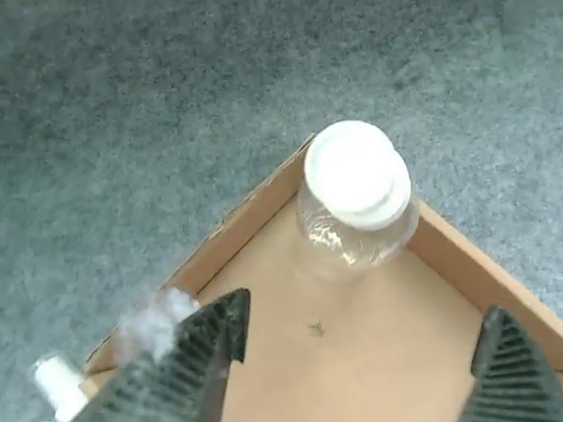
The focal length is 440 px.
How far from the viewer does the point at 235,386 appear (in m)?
0.215

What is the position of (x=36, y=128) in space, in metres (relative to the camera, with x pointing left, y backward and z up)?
(0.135, -0.249, 0.045)

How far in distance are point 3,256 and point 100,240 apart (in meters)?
0.051

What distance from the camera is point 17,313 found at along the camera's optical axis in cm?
22.8

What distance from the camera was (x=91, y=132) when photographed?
0.814 feet

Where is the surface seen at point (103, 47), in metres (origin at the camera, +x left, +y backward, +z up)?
(0.102, -0.259, 0.093)

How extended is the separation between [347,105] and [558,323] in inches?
5.76

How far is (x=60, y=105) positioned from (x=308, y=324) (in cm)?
18.2

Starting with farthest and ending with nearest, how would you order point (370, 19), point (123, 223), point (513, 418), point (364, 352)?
1. point (370, 19)
2. point (123, 223)
3. point (364, 352)
4. point (513, 418)

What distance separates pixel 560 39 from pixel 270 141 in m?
0.175

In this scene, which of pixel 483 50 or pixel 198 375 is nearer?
pixel 198 375

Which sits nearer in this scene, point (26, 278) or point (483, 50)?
point (26, 278)

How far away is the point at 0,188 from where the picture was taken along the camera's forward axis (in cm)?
24.3

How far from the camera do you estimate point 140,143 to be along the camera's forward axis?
0.246m

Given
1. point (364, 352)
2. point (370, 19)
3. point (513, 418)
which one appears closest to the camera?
point (513, 418)

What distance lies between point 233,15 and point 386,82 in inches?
3.79

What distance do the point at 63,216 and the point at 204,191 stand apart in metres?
0.075

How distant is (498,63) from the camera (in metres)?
0.250

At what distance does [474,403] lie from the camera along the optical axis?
0.091 metres

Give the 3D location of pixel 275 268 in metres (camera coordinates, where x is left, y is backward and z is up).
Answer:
(0.003, -0.227, -0.030)

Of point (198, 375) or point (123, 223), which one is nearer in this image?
point (198, 375)

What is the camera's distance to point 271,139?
0.801ft

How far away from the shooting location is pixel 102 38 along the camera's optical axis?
0.260 meters
